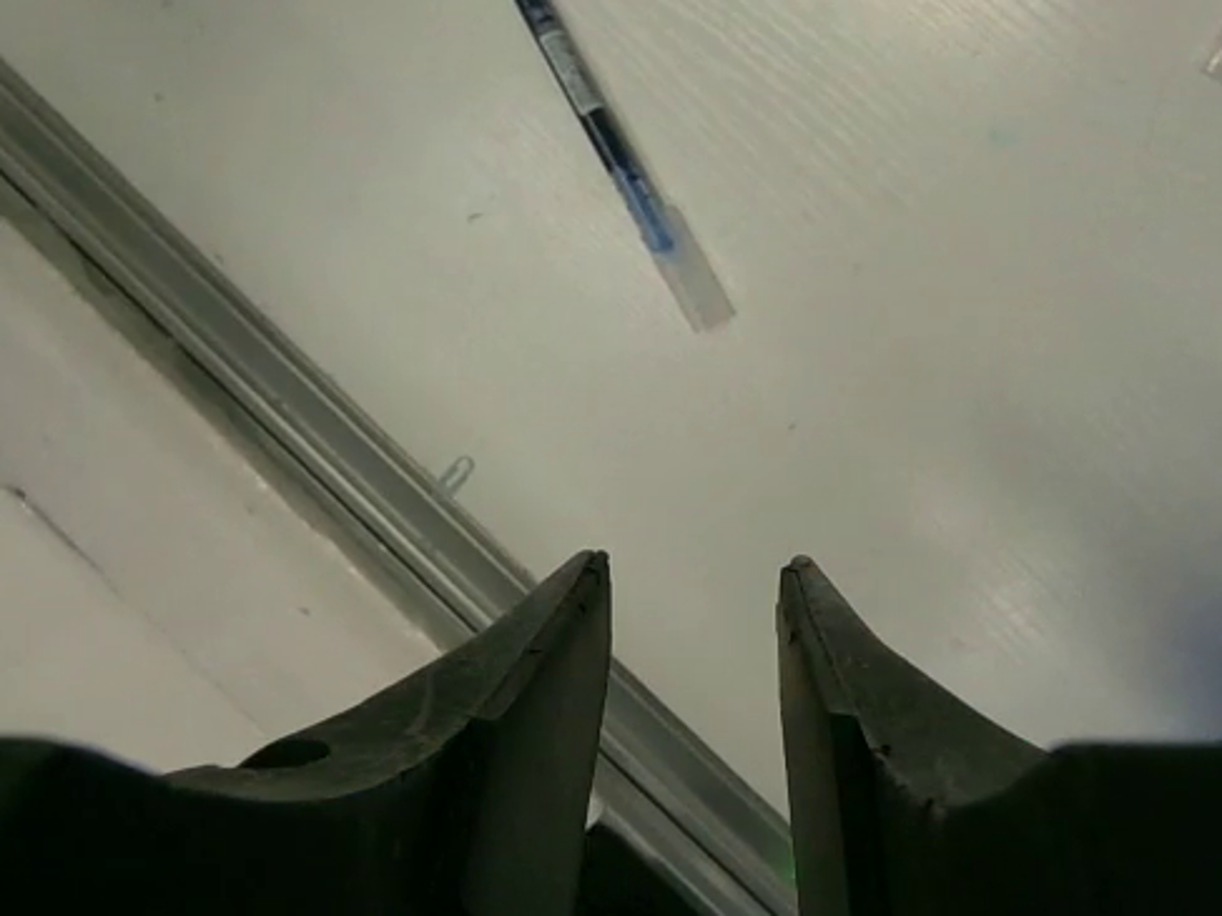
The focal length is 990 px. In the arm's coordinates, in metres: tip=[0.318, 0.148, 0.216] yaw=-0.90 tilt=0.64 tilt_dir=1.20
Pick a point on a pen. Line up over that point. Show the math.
Pen: pixel (661, 224)
Spot straight below the gripper: (929, 325)
Gap right in the picture ≈ -0.096 m
Gap up in the picture ≈ 0.029 m
Picture right, in the arm's axes = (cos(yaw), sin(yaw)) = (cos(-0.90), sin(-0.90)) = (0.622, -0.783)
Picture up, in the arm's axes = (-sin(yaw), cos(yaw)) = (0.783, 0.622)
Move = gap right × picture right + gap up × picture up = -0.096 × (0.622, -0.783) + 0.029 × (0.783, 0.622) = (-0.037, 0.093) m
Goal = tip + move = (0.318, 0.148) + (-0.037, 0.093) = (0.281, 0.241) m
Distance to move = √((-0.037)² + 0.093²) = 0.100 m
Lined up before the move (within 0.02 m)? 0.100 ≥ 0.02, so no
